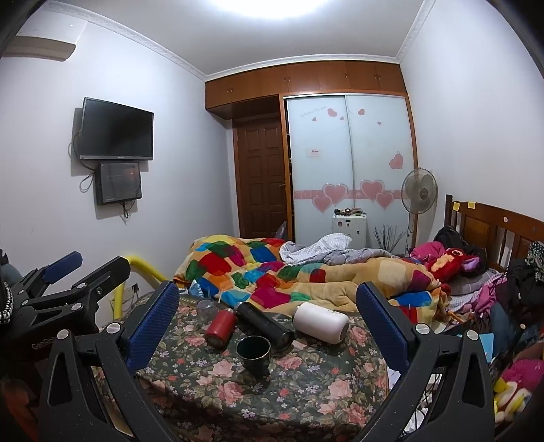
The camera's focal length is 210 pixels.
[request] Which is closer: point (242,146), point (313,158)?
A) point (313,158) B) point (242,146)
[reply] A)
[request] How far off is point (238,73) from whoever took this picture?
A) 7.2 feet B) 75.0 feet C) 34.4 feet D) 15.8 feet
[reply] A)
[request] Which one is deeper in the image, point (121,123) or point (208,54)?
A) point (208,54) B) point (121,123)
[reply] A)
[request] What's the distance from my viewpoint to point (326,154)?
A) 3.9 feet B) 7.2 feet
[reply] B)
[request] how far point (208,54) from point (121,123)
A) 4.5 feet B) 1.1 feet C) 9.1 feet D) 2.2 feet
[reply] A)
